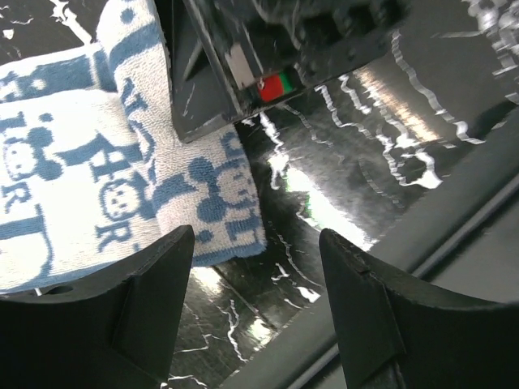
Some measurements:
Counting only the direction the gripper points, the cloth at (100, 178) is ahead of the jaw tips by 0.052 m.
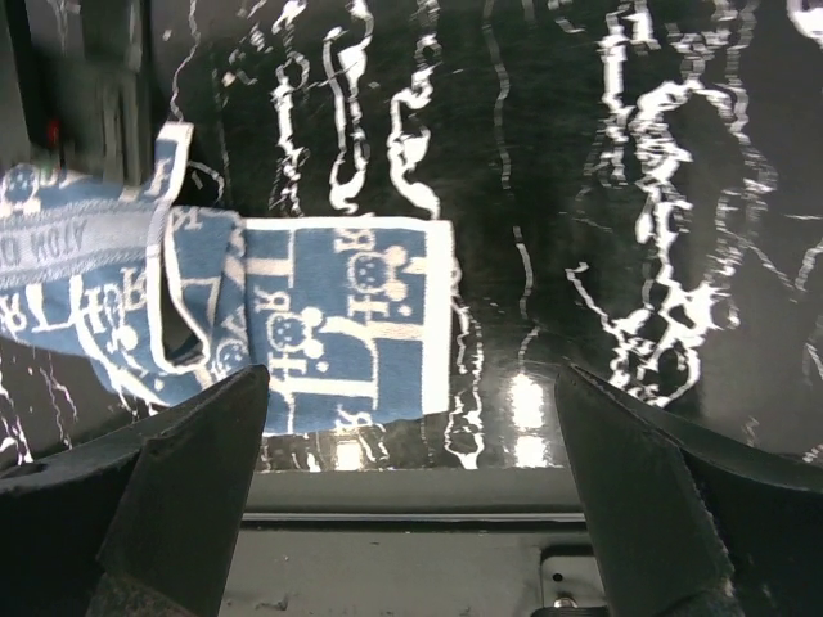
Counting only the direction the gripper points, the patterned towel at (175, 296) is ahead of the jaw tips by 0.105 m.
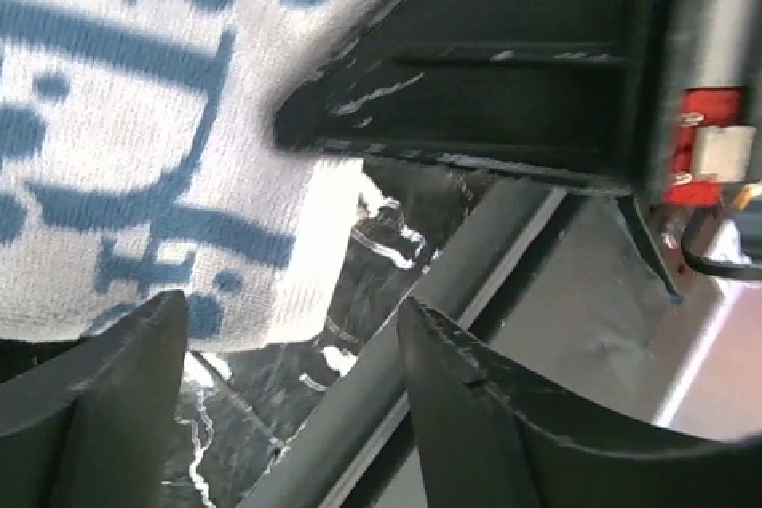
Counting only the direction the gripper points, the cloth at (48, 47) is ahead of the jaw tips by 0.046 m.
